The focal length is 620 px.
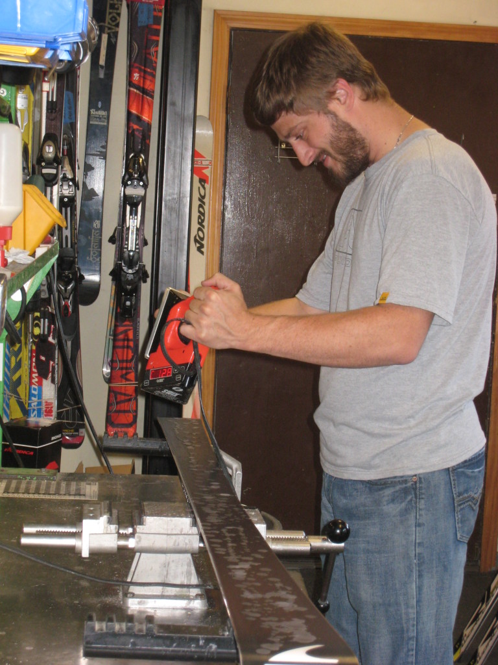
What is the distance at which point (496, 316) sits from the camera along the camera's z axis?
296cm

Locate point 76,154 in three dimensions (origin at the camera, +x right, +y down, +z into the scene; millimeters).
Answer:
(-782, -806, 2822)

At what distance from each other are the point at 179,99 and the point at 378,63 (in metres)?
1.08

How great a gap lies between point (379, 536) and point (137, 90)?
234cm

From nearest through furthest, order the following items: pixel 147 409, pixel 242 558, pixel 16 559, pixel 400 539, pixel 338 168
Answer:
pixel 242 558
pixel 16 559
pixel 400 539
pixel 338 168
pixel 147 409

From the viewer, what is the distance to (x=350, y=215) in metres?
1.48

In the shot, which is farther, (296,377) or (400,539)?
(296,377)

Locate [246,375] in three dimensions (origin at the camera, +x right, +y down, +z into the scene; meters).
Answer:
(-0.01, 0.21, 3.04)

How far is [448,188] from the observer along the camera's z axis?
1133 millimetres

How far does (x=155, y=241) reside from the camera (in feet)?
8.19

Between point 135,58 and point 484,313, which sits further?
point 135,58

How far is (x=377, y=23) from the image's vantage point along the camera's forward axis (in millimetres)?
2895

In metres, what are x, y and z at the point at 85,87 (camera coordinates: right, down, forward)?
(-0.78, -1.17, 2.97)

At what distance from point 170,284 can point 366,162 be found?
4.08 ft

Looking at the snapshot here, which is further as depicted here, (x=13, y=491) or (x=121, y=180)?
(x=121, y=180)

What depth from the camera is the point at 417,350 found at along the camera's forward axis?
44.4 inches

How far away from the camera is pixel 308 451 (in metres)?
3.09

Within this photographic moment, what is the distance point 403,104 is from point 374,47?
29 centimetres

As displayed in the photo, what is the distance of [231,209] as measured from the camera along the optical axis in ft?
9.76

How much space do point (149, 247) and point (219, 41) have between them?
1.00m

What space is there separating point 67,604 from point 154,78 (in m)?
2.58

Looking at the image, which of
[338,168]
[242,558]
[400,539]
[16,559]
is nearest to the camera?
[242,558]

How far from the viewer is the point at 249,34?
2875 mm
